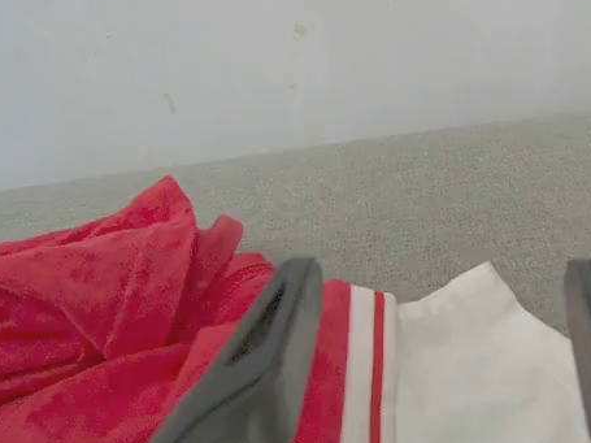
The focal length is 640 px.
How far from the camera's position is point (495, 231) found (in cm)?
29.8

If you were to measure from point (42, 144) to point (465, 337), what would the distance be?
0.49 m

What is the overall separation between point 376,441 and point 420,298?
0.07 m

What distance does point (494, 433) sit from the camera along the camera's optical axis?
0.672 feet

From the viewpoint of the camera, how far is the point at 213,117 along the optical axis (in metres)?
0.59

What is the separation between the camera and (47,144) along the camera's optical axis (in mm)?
626

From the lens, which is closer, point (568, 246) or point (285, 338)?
point (285, 338)

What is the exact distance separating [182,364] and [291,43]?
38.2cm

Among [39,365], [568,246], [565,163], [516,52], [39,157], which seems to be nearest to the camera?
[39,365]

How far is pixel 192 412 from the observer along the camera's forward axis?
0.08m

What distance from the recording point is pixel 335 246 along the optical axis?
1.028 ft

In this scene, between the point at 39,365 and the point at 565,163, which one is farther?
the point at 565,163

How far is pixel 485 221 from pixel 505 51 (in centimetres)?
27.7

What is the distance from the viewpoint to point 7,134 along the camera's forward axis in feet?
2.05

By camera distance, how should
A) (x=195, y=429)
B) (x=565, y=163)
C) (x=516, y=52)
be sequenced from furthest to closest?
(x=516, y=52)
(x=565, y=163)
(x=195, y=429)

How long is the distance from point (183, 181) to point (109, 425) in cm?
24.1

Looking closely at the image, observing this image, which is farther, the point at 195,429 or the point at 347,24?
the point at 347,24

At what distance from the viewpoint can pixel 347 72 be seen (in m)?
0.56

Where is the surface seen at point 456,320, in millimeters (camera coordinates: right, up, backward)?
(63, -39, -250)

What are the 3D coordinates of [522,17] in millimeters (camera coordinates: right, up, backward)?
(186, 171, -508)

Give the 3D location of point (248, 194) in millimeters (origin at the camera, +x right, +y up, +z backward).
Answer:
(-26, 16, -387)

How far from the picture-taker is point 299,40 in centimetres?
54.5

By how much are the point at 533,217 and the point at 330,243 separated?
100 millimetres
